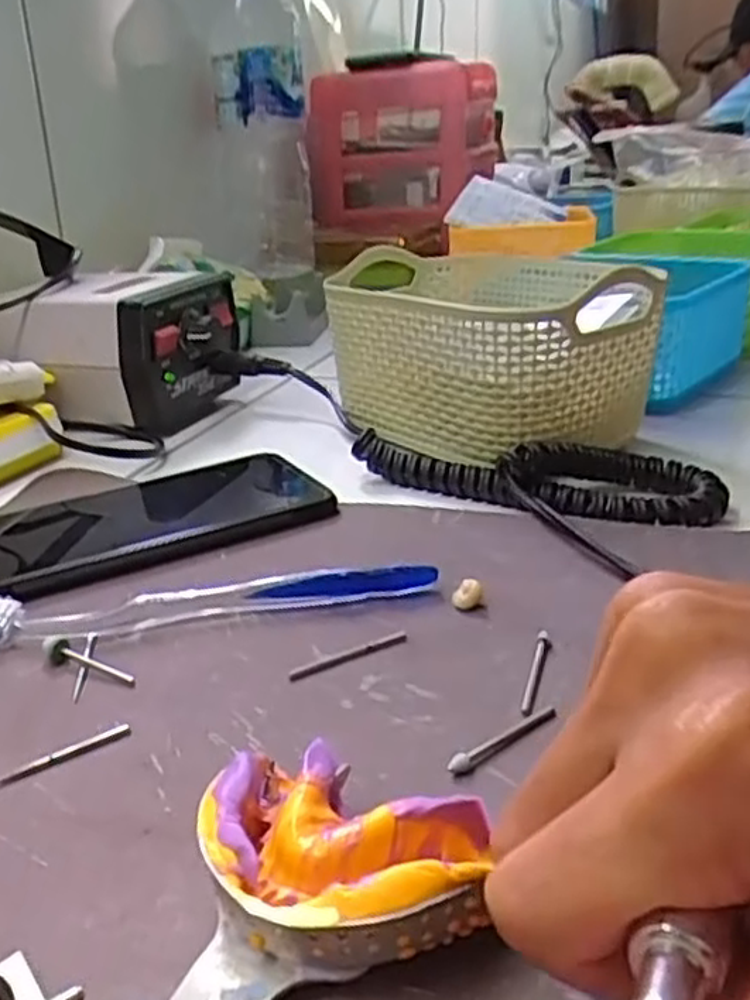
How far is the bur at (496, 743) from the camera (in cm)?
25.1
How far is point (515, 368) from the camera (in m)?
0.43
